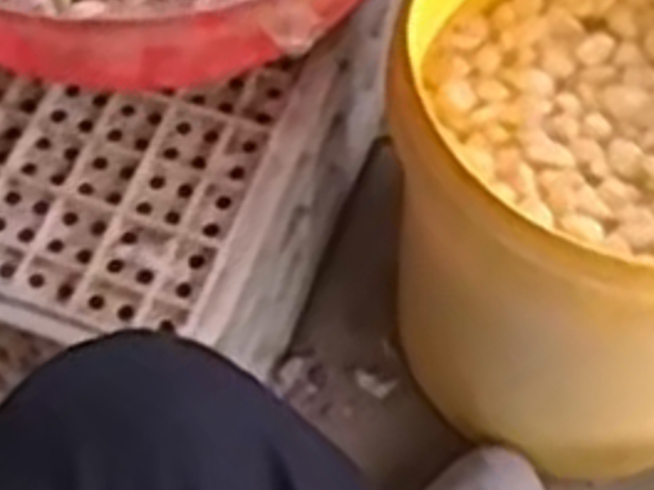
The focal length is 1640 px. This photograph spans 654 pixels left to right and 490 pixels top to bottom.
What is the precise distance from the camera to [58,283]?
3.492 ft

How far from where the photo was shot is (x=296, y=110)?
1117 millimetres

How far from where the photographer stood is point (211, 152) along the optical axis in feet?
3.659

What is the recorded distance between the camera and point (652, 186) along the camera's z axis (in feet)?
3.621

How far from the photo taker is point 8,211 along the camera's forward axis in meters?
1.088

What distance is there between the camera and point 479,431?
4.219ft

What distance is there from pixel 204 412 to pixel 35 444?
7.6 cm

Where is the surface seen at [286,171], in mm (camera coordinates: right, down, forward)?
(-28, -50, 1110)

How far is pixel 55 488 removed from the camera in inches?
28.22

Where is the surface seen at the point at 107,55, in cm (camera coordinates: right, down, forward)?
(-13.1, -11.3, 97.3)

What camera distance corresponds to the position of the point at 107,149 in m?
1.115

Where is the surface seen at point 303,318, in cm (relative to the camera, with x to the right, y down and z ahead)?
(-2.0, 6.1, 140.1)

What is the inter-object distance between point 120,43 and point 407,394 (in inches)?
20.13

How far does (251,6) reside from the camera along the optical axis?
0.946 m

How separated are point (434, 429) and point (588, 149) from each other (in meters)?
0.318
